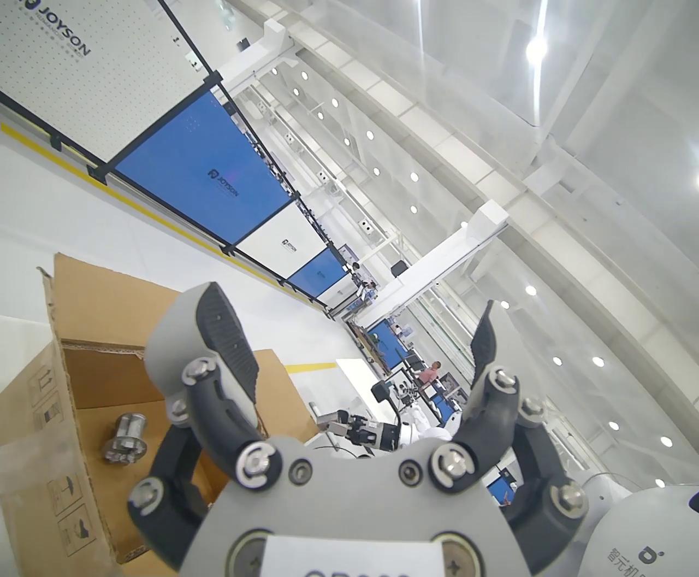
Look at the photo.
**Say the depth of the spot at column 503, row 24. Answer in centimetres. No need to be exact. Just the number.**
569

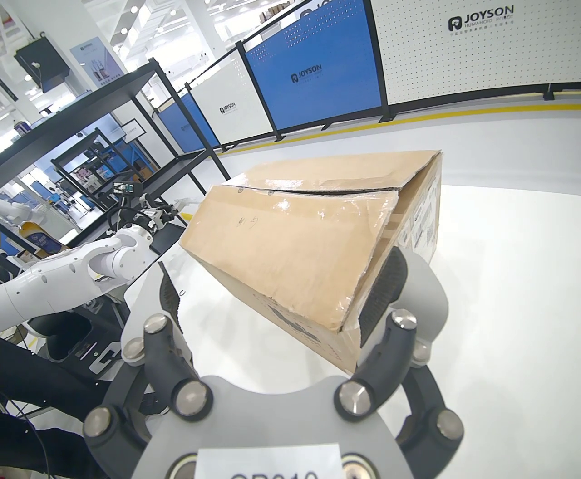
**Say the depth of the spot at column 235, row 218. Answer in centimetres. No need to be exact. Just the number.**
29

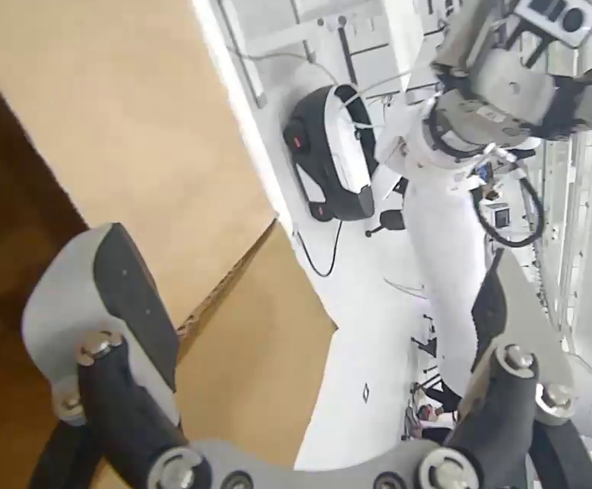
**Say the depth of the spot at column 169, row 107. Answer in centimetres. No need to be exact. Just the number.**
19

